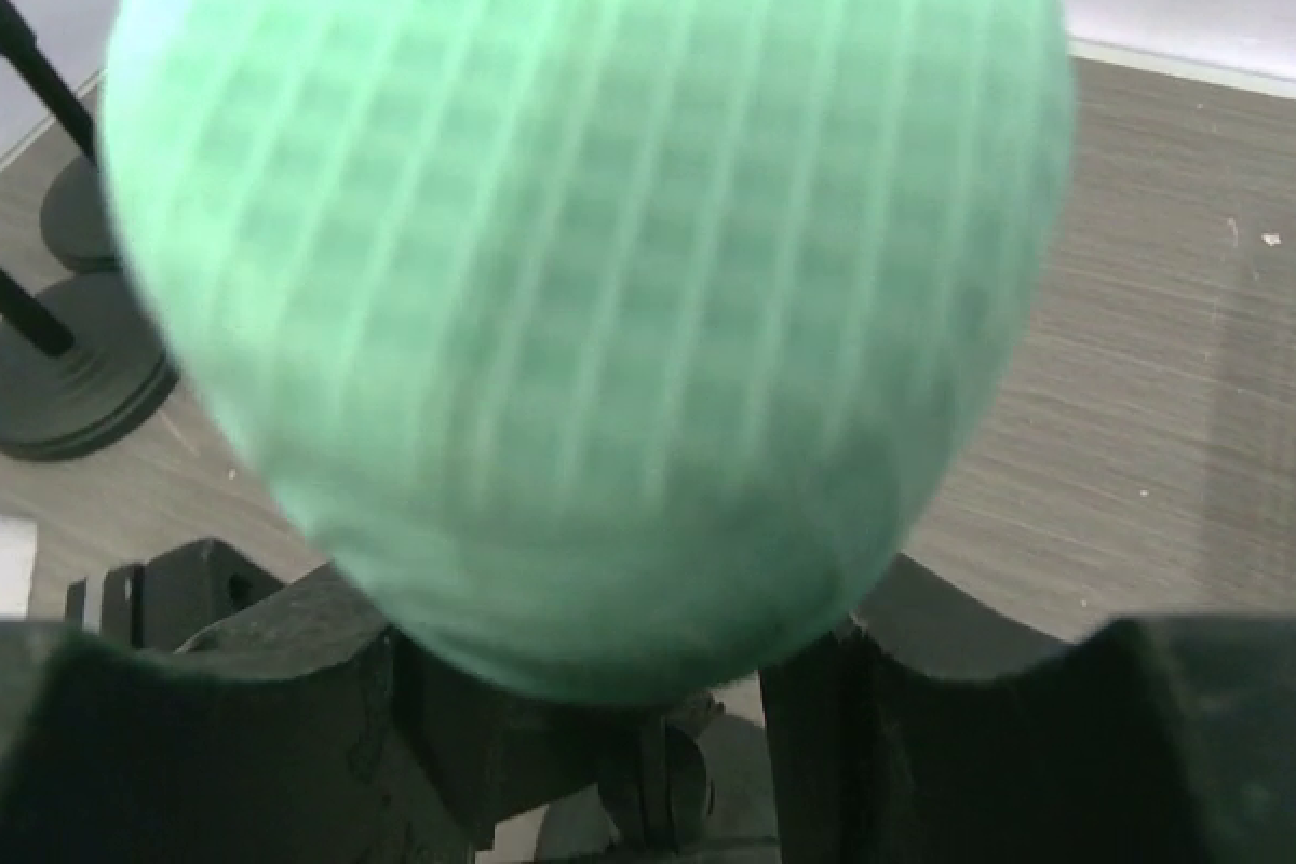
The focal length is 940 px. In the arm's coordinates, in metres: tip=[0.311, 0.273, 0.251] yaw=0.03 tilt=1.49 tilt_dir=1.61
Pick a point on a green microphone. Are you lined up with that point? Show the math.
Green microphone: at (588, 102)
Where the gripper would land if lowered vertically: (720, 780)
Offset right in the picture ≈ 0.009 m (measured parallel to the ground, though from here the point appears left of the landing spot)
Offset up in the picture ≈ -0.027 m (measured parallel to the ground, though from here the point appears above the landing spot)
Picture right, in the arm's axes = (cos(yaw), sin(yaw)) = (cos(0.03), sin(0.03)) = (1.000, 0.030)
Picture up, in the arm's axes = (-sin(yaw), cos(yaw)) = (-0.030, 1.000)
Move = offset right × picture right + offset up × picture up = 0.009 × (1.000, 0.030) + (-0.027) × (-0.030, 1.000) = (0.010, -0.027) m
Goal = tip + move = (0.311, 0.273) + (0.010, -0.027) = (0.321, 0.246) m
Length of the move = √(0.010² + (-0.027)²) = 0.029 m
Lined up (within 0.02 m)? 0.029 ≥ 0.02, so no
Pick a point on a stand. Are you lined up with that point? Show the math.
Stand: at (72, 376)
Where the gripper would land if lowered vertically: (720, 780)
Offset right in the picture ≈ -0.313 m
Offset up in the picture ≈ 0.189 m
Picture right, in the arm's axes = (cos(yaw), sin(yaw)) = (cos(0.03), sin(0.03)) = (1.000, 0.030)
Picture up, in the arm's axes = (-sin(yaw), cos(yaw)) = (-0.030, 1.000)
Move = offset right × picture right + offset up × picture up = -0.313 × (1.000, 0.030) + 0.189 × (-0.030, 1.000) = (-0.319, 0.180) m
Goal = tip + move = (0.311, 0.273) + (-0.319, 0.180) = (-0.008, 0.453) m
Length of the move = √((-0.319)² + 0.180²) = 0.366 m
Lined up (within 0.02 m)? 0.366 ≥ 0.02, so no
